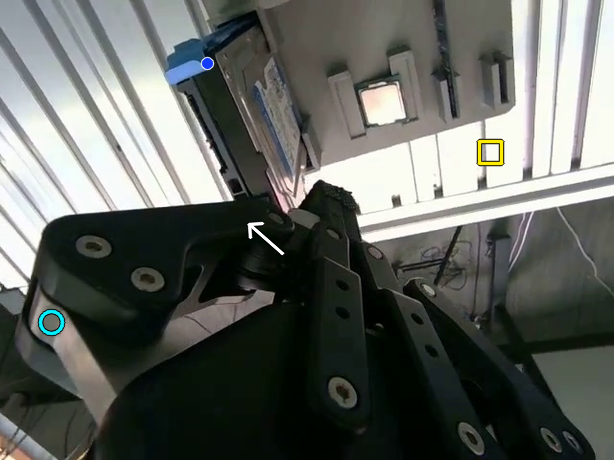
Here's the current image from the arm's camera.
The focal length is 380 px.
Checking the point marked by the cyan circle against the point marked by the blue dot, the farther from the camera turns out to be the point marked by the blue dot.
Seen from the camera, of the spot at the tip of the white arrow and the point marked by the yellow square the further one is the point marked by the yellow square.
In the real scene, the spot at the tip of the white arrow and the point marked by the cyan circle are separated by five centimetres, point to point.
